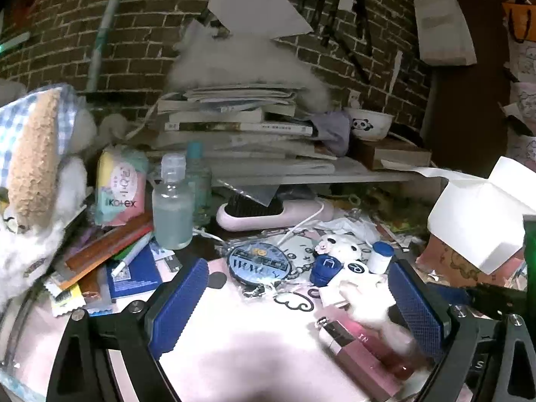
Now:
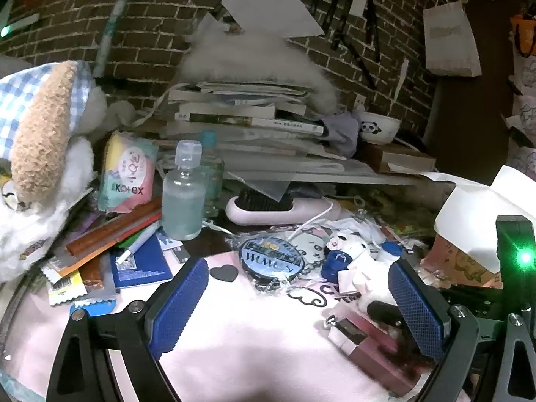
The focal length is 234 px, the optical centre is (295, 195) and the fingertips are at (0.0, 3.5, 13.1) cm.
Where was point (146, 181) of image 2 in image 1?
[138, 194]
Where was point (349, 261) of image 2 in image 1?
[338, 265]
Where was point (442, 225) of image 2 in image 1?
[434, 223]
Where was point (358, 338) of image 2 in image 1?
[345, 340]
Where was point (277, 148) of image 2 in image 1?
[266, 152]
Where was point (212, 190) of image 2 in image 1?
[203, 198]
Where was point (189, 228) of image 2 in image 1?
[180, 237]
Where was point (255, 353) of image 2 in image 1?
[248, 355]
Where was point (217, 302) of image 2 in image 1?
[207, 308]
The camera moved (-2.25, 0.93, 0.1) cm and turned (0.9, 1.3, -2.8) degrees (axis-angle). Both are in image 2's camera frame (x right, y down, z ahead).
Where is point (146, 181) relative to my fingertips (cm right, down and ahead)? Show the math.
In image 1: (138, 194)
Lens distortion: too large to triangulate
Depth ~ 24.1 cm
Right of the camera ~ -18.0 cm
Down from the camera ~ -1.6 cm
Offset = (right, down, depth) - fingertips = (-18.0, -1.6, 24.1) - (0.0, 3.5, 13.1) = (-18.0, -5.1, 11.0) cm
Between the fingers? no
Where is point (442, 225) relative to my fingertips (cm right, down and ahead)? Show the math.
In image 1: (434, 223)
Lens distortion: too large to triangulate
Depth ~ 26.5 cm
Right of the camera ~ 19.5 cm
Down from the camera ~ 4.1 cm
Offset = (right, down, depth) - fingertips = (19.5, 4.1, 26.5) - (0.0, 3.5, 13.1) = (19.5, 0.6, 13.4) cm
Between the fingers? no
